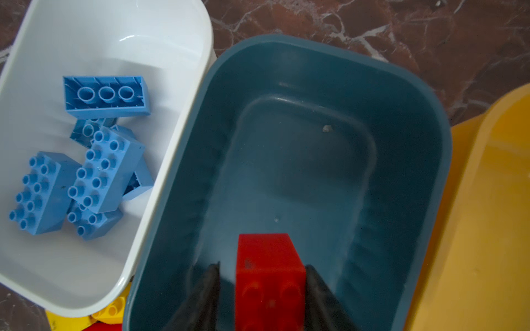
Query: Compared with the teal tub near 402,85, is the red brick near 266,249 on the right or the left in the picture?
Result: Left.
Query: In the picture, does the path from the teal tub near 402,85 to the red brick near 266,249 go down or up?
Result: Down.
